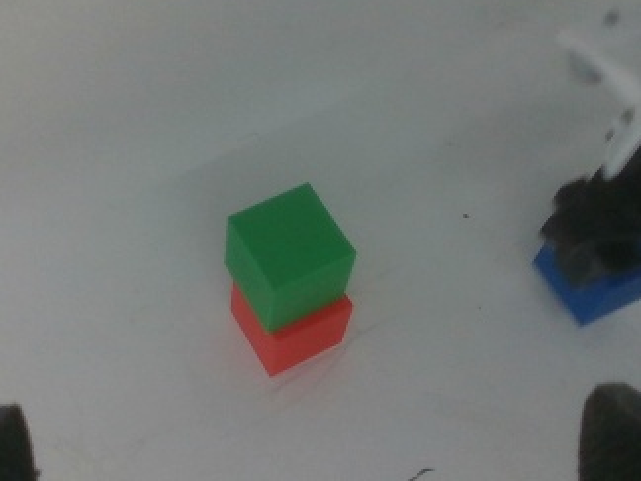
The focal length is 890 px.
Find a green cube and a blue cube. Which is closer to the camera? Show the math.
Green cube: at (291, 254), depth ~ 44.5 cm
Blue cube: at (616, 291), depth ~ 50.6 cm
Comparison: 44.5 < 50.6
Answer: green cube
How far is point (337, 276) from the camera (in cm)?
46.1
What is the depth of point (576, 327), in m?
0.56
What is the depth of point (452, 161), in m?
0.62
